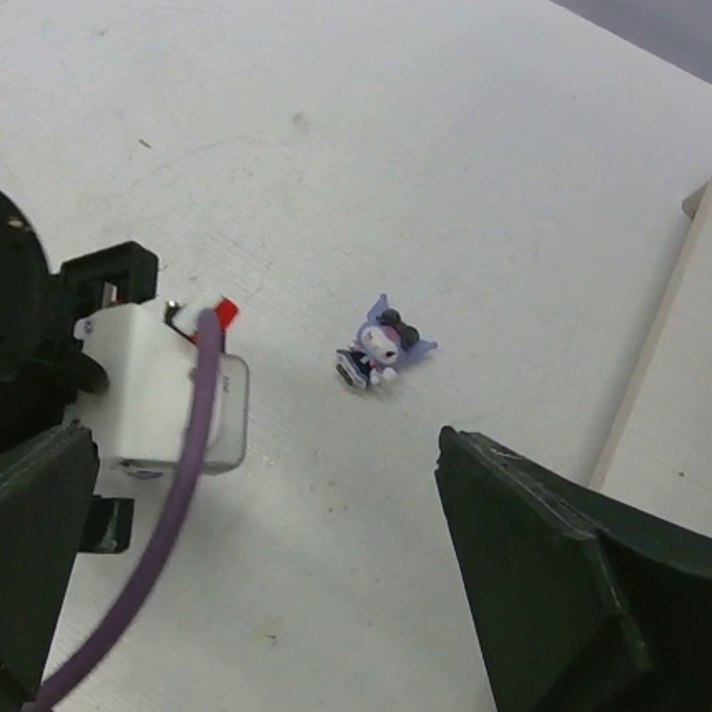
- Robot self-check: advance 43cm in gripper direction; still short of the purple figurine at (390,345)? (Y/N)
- N
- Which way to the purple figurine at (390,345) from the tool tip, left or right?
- right
